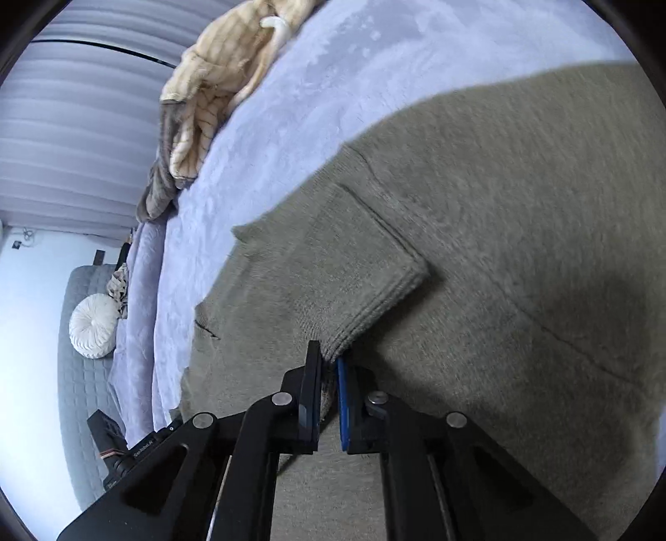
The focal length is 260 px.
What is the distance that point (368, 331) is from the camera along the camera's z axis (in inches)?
4.48

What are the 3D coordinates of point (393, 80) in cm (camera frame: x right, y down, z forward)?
(4.1, -12.4, 11.6)

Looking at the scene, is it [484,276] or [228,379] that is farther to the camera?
[228,379]

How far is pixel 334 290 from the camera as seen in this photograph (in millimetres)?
123

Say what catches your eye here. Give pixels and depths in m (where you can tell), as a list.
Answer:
- sweater [520,187]: 0.070 m
- white round cushion [94,321]

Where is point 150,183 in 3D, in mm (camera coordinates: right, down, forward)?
(-391, -221, 439)

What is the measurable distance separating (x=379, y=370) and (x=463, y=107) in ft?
0.418

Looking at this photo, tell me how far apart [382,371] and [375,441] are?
0.138 ft

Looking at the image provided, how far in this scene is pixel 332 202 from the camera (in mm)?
134

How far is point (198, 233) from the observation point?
280mm

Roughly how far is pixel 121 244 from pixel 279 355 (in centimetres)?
230.5

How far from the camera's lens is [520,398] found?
63mm

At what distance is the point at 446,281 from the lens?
0.091 meters

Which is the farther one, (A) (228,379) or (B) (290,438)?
(A) (228,379)

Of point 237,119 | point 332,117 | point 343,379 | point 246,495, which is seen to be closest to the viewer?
point 246,495

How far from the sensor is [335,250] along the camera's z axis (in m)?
0.128

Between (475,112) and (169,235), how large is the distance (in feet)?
1.796

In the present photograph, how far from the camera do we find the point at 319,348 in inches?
4.55
